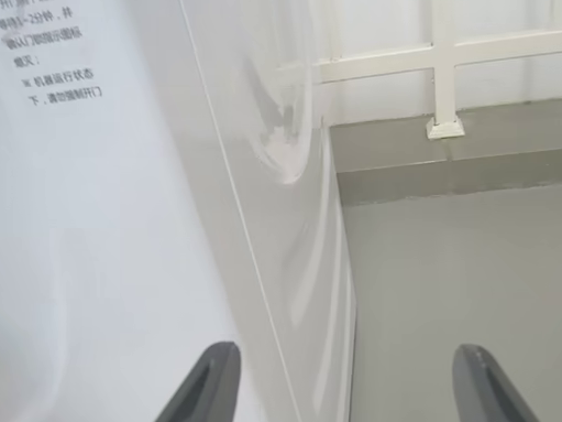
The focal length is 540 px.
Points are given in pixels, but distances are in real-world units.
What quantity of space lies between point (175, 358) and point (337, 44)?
0.750 meters

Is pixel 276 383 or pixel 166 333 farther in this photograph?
pixel 276 383

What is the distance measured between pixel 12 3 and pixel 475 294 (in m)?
0.625

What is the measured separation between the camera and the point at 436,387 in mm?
570

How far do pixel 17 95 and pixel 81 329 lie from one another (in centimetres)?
11.0

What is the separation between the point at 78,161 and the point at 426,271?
2.005 ft

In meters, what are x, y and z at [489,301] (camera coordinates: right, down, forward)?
(0.268, 0.115, 0.663)

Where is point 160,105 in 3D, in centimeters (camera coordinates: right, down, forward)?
(-4.1, -3.6, 19.6)

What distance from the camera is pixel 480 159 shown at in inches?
33.99

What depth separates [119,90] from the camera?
0.193 m

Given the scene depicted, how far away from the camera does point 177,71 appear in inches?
8.26

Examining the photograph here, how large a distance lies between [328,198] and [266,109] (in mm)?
223

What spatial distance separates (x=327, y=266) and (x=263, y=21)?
0.232 metres

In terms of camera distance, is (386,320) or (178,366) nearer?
(178,366)

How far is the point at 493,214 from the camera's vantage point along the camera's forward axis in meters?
0.823

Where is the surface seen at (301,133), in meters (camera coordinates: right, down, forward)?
(0.017, -0.059, 0.428)

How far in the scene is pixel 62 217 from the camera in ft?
0.735

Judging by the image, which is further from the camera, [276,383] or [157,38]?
[276,383]

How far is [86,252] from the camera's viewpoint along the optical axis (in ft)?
0.758

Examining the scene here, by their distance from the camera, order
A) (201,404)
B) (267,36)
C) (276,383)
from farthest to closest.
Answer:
(267,36)
(276,383)
(201,404)

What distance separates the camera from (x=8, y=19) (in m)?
0.187

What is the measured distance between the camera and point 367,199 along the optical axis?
931 millimetres

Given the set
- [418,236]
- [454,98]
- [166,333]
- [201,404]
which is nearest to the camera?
[201,404]
